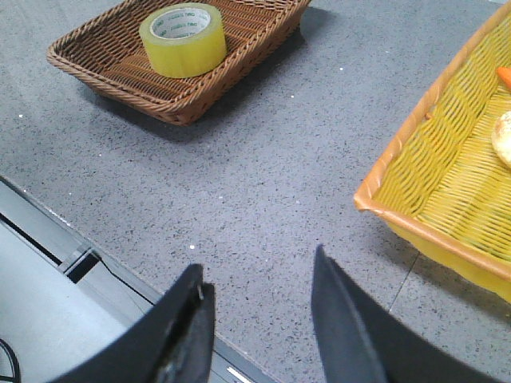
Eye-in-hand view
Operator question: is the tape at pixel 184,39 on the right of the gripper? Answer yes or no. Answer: No.
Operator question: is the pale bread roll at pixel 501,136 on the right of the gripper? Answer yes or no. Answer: Yes.
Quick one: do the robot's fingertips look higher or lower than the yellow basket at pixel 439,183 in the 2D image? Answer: Lower.
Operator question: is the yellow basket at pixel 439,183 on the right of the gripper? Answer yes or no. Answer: Yes.
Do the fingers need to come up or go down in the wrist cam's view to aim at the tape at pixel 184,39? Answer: Up.
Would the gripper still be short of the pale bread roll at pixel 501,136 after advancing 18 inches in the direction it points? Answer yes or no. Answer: No.
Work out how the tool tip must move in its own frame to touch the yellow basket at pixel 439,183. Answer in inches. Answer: Right by 6.8 inches, then down by 2.4 inches, then forward by 10.1 inches.
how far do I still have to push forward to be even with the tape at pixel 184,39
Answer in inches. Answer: 17.0 inches.
